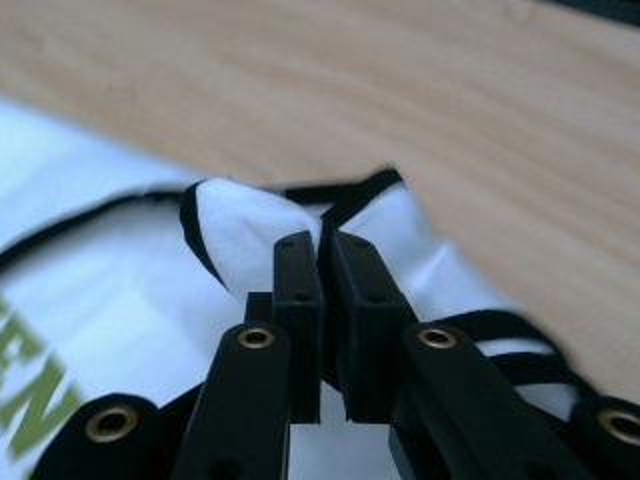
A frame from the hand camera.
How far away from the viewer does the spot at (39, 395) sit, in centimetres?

12.7 centimetres

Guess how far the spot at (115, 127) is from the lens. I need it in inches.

7.8 inches

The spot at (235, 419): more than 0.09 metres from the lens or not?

no

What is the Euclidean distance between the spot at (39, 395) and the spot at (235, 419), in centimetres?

11.1 centimetres

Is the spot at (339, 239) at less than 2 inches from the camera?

no

